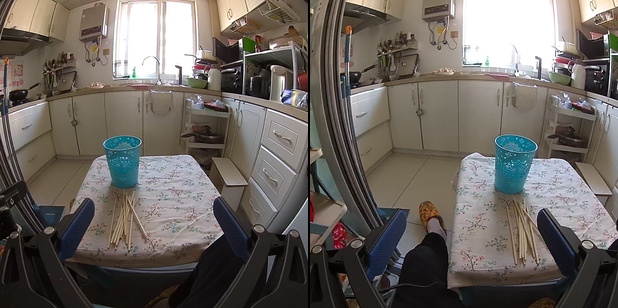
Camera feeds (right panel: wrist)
what depth is the chopsticks at [521, 230] at
[cm] A rough figure will do. Say it as you would aloud. thirty-seven centimetres
Looking at the bin at [514, 164], how wide is it, in cm? A rough figure will do. Say it as you would aloud. eleven centimetres
What's the span of the bin at [514, 164] along its longest direction, in cm? A rough figure will do. Say it as you would aloud. nineteen centimetres
